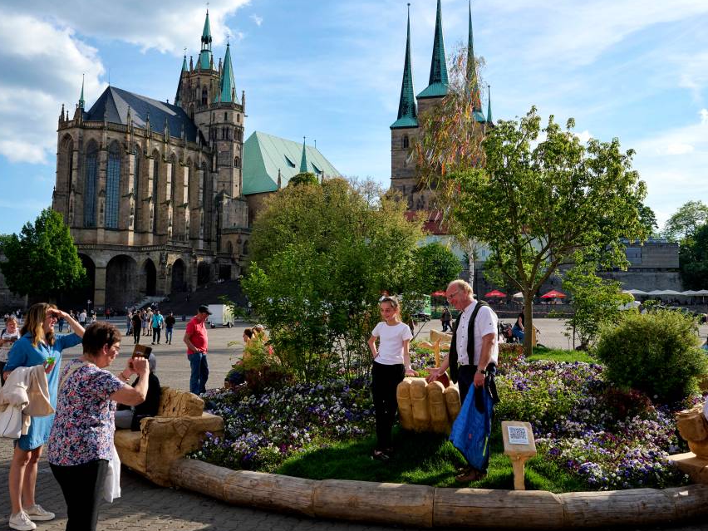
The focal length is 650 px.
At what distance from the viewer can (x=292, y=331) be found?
10.5 metres

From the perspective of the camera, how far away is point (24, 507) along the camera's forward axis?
595 centimetres

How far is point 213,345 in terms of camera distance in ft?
94.2

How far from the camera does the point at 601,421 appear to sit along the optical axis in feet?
27.0

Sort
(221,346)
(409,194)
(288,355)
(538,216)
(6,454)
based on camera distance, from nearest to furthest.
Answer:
(6,454) < (288,355) < (538,216) < (221,346) < (409,194)

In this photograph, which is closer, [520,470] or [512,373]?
[520,470]

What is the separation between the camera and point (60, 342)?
6.24 metres

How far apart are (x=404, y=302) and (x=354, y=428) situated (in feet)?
12.9

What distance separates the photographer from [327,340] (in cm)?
1060

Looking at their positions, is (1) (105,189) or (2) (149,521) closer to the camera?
(2) (149,521)

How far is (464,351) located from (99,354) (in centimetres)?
353

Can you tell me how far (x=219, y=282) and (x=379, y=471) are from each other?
7000cm

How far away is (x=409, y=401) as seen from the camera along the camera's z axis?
7.51 m

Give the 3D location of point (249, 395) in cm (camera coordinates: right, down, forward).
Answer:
(-156, 194, 972)

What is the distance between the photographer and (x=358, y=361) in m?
11.1

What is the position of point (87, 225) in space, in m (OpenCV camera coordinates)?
(-30.27, -4.54, 72.94)

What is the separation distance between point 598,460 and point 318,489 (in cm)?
292

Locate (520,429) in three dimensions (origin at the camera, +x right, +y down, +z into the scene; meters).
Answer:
(1.53, 1.51, 6.03)

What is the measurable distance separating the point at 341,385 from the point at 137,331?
832 inches

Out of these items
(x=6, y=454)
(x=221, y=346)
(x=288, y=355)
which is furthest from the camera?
(x=221, y=346)

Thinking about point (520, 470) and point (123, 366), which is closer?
point (520, 470)

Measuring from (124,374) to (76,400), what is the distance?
1.75 m

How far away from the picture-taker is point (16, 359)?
19.8 ft
